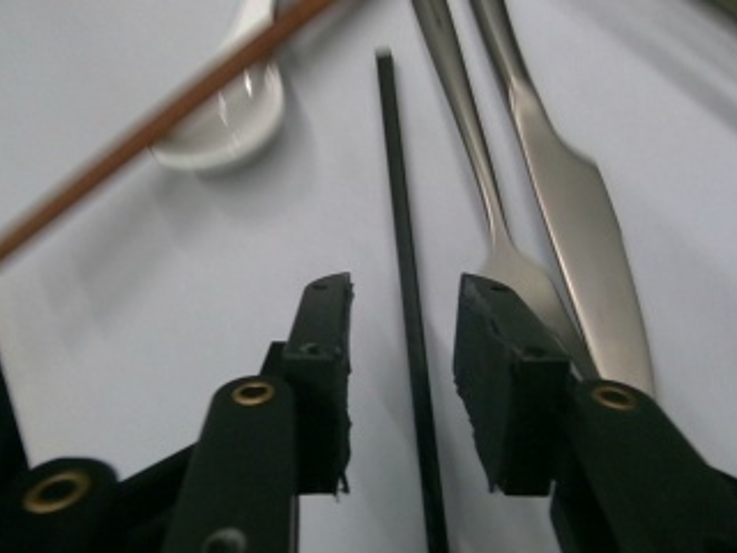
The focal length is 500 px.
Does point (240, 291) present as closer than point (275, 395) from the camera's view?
No

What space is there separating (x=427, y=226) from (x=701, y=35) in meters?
0.120

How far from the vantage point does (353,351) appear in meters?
0.140

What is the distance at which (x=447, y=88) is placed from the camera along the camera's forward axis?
17.5 cm

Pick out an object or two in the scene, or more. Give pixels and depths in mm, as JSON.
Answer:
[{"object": "black chopstick", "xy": [401, 266], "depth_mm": 149}, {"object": "knife", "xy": [570, 197], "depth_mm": 150}, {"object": "white spoon", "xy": [224, 114], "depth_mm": 166}, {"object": "brown chopstick", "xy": [132, 144], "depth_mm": 147}, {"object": "fork", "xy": [494, 217], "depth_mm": 152}]

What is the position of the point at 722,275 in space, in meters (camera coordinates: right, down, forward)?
(0.096, 0.000, 0.138)

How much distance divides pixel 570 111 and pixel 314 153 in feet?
0.282

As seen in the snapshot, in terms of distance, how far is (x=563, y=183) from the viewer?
152mm

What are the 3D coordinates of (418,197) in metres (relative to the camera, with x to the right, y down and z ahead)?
(0.016, -0.025, 0.159)

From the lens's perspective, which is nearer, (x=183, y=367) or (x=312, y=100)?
(x=183, y=367)

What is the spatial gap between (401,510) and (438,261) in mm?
68

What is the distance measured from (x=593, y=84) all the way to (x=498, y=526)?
0.142 metres

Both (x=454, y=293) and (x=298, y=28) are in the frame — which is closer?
(x=454, y=293)

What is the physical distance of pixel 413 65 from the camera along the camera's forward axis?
183 millimetres

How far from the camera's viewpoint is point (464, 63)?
0.583 feet

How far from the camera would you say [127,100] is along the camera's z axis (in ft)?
0.628

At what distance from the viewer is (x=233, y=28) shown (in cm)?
20.3

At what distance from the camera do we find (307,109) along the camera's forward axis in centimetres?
18.0
